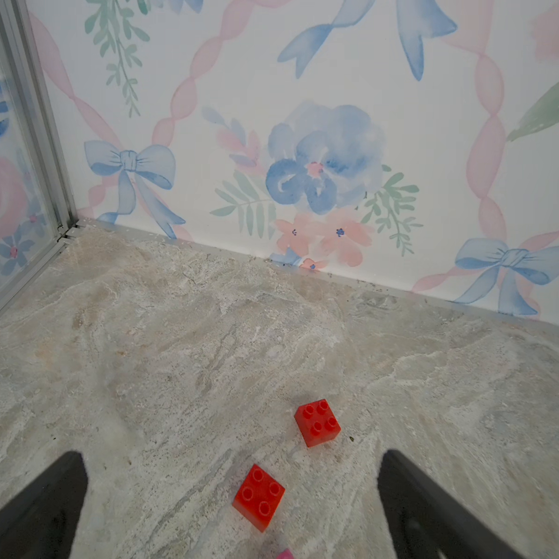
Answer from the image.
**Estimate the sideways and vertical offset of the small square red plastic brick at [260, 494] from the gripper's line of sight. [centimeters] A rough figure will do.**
right by 2; down by 17

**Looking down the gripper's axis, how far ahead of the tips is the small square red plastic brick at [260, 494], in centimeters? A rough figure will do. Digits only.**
9

